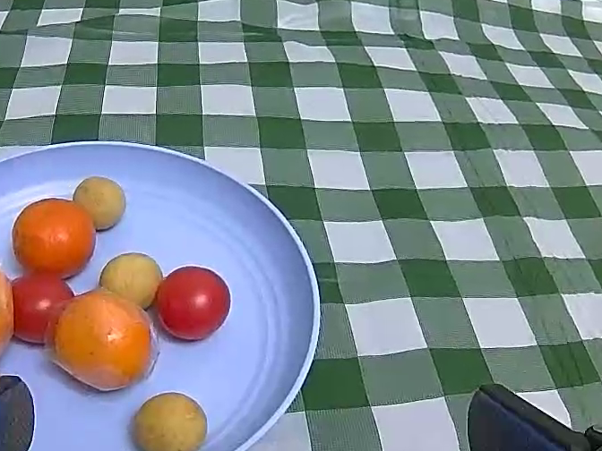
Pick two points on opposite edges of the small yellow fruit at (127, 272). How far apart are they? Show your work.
Real size: about 2.5 cm
Opposite edges: (108, 262), (157, 288)
Size in the image = sqrt((157 - 108)^2 + (288 - 262)^2) = 55 px
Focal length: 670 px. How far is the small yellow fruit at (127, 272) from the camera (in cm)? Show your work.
Depth = focal length * real size / size in the image = 670 * 2.5 / 55 = 30.5 cm
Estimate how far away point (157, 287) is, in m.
0.29
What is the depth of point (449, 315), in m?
0.32
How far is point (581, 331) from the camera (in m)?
0.32
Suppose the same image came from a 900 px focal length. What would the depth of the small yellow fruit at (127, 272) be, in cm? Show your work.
Depth = focal length * real size / size in the image = 900 * 2.5 / 55 = 40.9 cm
